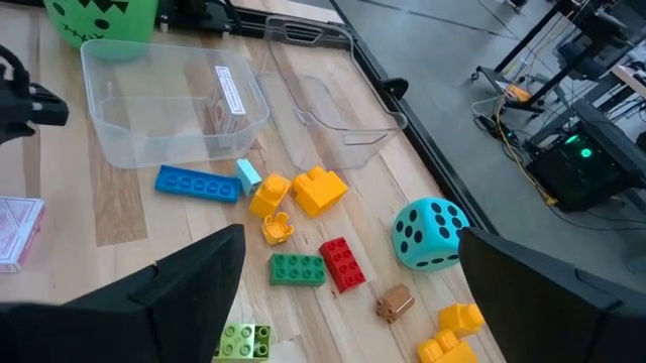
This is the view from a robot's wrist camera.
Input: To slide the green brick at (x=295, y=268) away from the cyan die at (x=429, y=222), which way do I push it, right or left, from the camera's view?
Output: left
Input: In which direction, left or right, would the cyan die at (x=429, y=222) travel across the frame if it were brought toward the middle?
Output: left
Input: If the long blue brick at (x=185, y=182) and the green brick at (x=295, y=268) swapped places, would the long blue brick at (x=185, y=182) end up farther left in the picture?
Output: no
